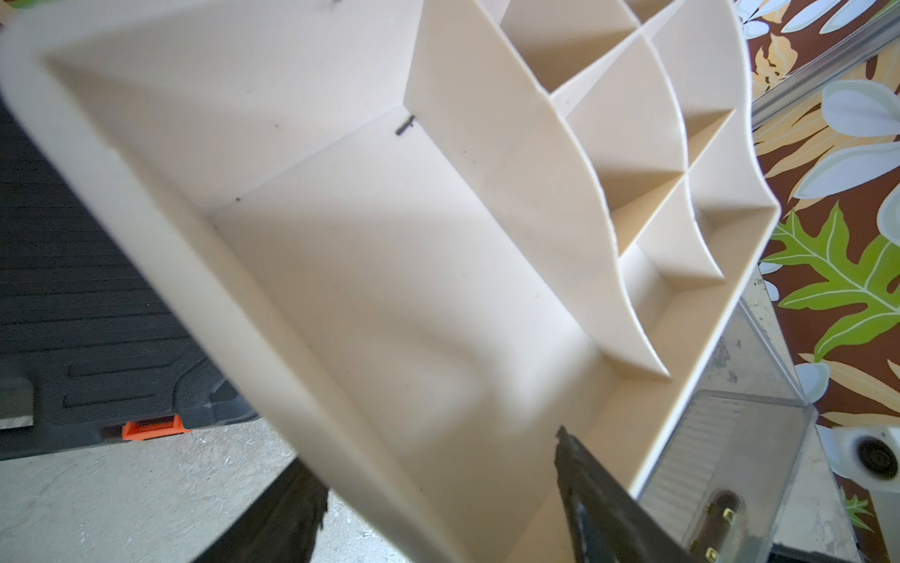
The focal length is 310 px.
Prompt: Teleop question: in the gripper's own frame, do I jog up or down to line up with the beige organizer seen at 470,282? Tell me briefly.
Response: Move the gripper up.

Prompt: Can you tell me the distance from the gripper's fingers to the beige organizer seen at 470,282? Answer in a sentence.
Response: From the end effector fingertips to the beige organizer seen at 470,282 it is 5.4 centimeters.

